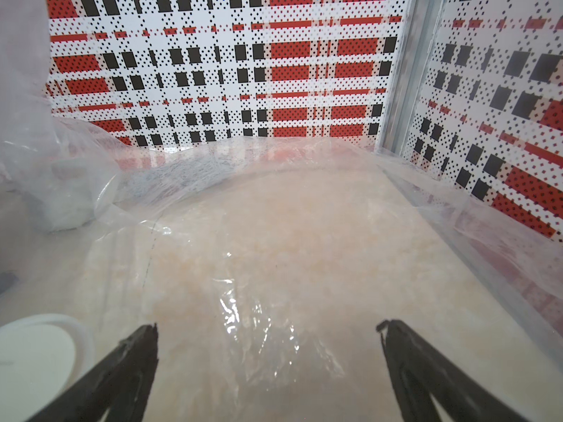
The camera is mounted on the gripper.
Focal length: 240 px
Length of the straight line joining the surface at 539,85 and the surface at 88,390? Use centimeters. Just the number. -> 40.5
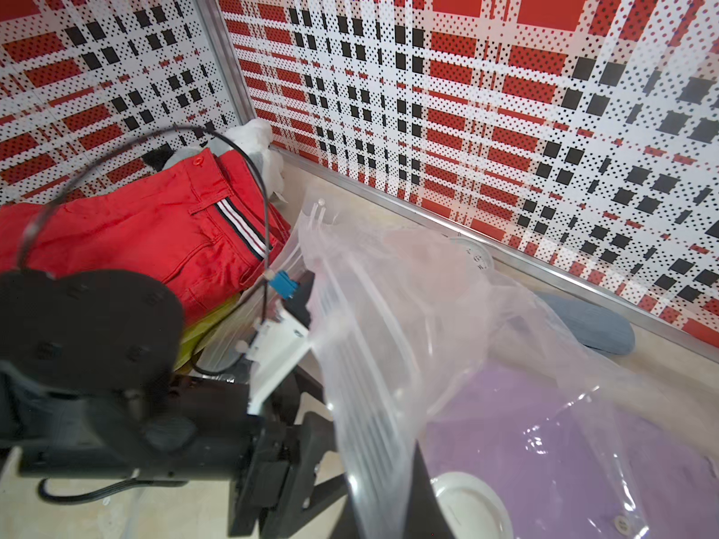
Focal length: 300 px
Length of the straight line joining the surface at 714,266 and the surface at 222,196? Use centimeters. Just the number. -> 65.4
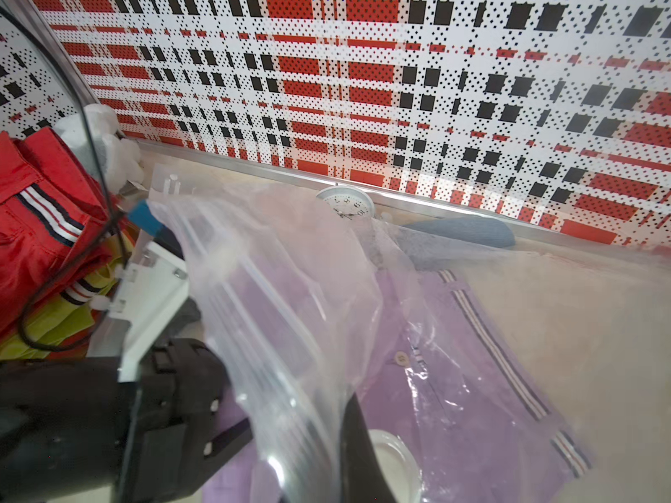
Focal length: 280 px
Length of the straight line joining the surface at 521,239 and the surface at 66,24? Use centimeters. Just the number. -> 89.0
